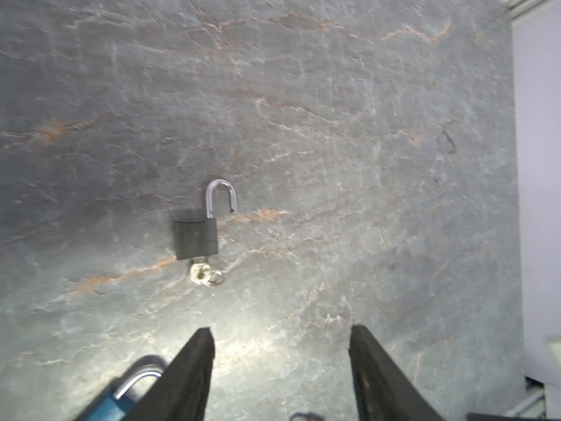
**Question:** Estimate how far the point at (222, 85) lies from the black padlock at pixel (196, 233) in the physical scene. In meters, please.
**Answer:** 0.125 meters

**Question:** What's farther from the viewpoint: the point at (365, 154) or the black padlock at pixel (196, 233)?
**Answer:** the point at (365, 154)

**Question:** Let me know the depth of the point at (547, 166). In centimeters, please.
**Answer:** 44.9 centimeters

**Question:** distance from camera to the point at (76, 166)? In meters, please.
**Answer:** 0.162 meters

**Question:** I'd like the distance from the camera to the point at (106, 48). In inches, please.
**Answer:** 6.8 inches

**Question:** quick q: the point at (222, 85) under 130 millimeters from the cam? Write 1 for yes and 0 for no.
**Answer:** 0

